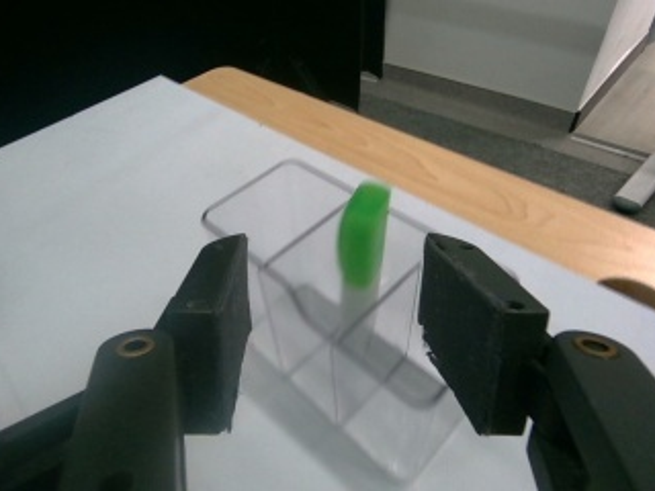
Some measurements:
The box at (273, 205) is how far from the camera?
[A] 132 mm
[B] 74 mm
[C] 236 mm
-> C
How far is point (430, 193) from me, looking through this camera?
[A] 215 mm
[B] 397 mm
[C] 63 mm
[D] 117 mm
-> B
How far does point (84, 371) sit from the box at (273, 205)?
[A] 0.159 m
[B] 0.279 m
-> A
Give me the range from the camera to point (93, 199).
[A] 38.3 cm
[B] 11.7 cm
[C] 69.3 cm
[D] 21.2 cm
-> A
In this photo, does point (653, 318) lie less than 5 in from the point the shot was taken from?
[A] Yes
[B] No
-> B
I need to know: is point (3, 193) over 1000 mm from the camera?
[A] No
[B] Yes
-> A
